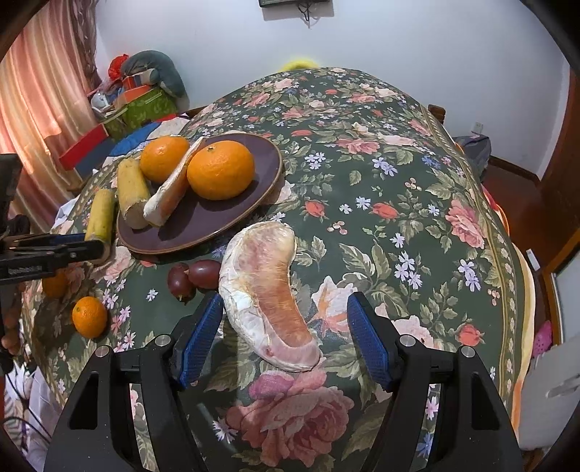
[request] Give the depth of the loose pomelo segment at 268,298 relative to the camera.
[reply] It's about 0.122 metres away.
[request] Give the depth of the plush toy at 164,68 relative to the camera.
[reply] It's about 1.057 metres away.
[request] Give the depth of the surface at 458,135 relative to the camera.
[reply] It's about 1.083 metres away.
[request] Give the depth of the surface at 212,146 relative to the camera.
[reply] It's about 0.183 metres away.
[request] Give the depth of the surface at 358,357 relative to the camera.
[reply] It's about 0.107 metres away.
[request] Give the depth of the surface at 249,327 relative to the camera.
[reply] It's about 0.106 metres away.
